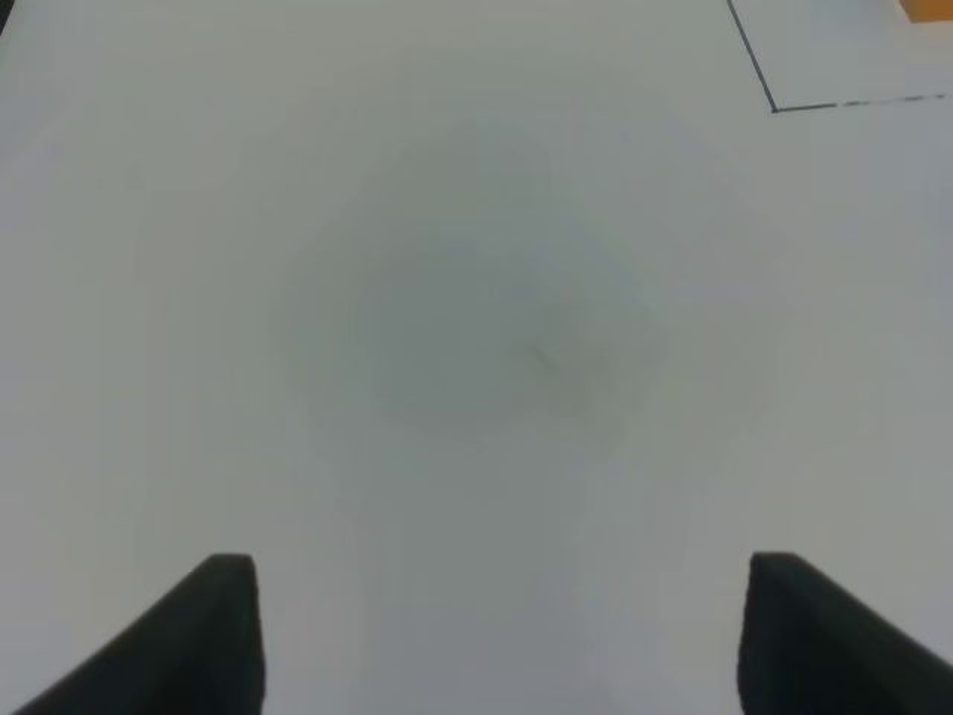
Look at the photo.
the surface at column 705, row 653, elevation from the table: 0cm.
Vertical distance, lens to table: 34cm.
